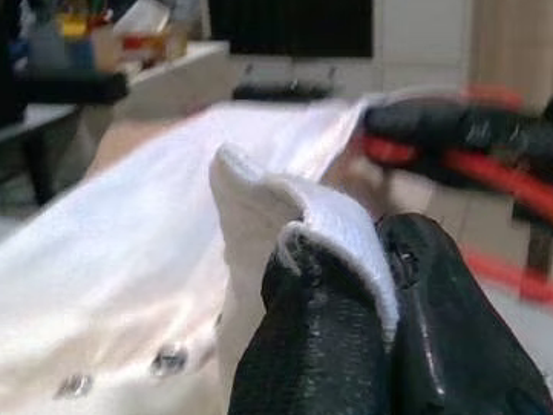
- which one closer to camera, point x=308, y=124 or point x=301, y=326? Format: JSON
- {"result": "point x=301, y=326"}
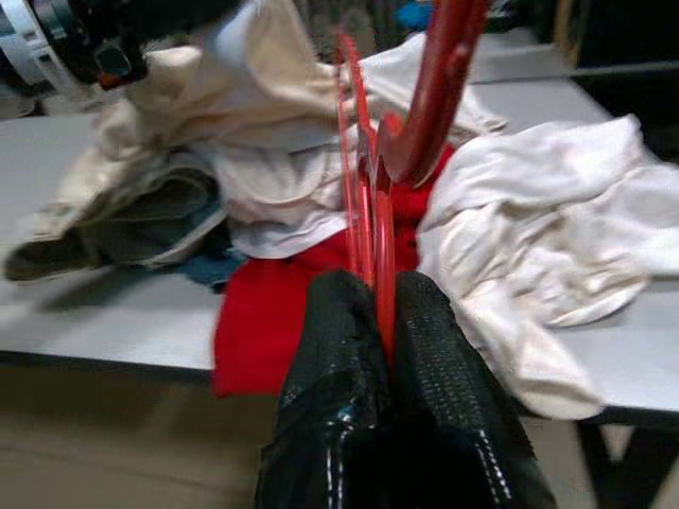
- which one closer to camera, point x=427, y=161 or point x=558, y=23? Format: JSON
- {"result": "point x=427, y=161"}
